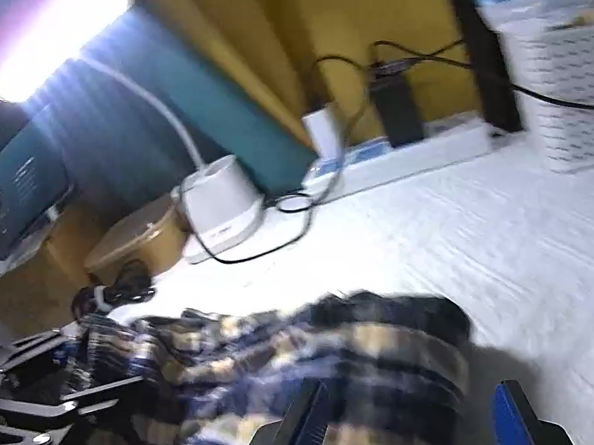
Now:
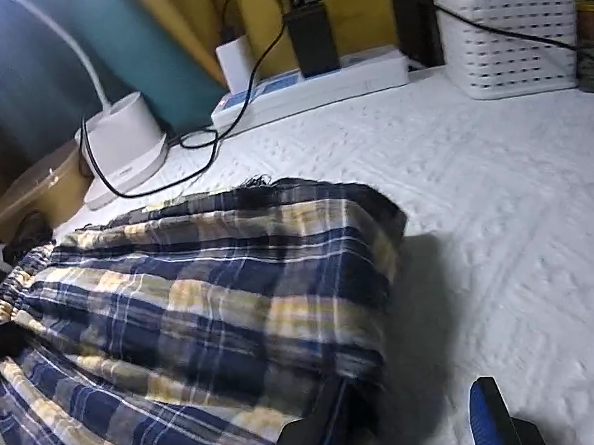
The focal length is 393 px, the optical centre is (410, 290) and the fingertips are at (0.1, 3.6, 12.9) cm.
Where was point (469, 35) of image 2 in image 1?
[542, 109]
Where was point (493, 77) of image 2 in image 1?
[569, 149]
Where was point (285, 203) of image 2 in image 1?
[359, 320]
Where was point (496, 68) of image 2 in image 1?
[571, 140]
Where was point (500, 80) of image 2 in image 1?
[576, 152]
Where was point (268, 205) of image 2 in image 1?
[341, 320]
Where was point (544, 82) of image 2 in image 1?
out of view
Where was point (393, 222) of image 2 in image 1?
[463, 337]
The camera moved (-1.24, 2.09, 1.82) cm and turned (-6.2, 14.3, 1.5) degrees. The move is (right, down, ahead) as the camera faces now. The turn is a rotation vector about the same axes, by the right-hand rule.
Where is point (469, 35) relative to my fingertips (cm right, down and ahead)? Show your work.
Match in image 1: (542, 109)
Lens distortion: too large to triangulate
Depth ≈ 23.9 cm
Right of the camera ≈ 4.3 cm
Down from the camera ≈ -18.6 cm
From the fingertips = (right, down, depth) − fingertips = (4.3, -18.6, 23.9) − (0.1, 3.6, 12.9) = (4.2, -22.2, 11.0) cm
Is that point where the fingertips would close? no
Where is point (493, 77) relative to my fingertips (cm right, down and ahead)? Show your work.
Match in image 1: (569, 149)
Lens distortion: too large to triangulate
Depth ≈ 26.1 cm
Right of the camera ≈ 6.3 cm
Down from the camera ≈ -16.2 cm
From the fingertips = (right, down, depth) − fingertips = (6.3, -16.2, 26.1) − (0.1, 3.6, 12.9) = (6.2, -19.8, 13.2) cm
Is that point where the fingertips would close? no
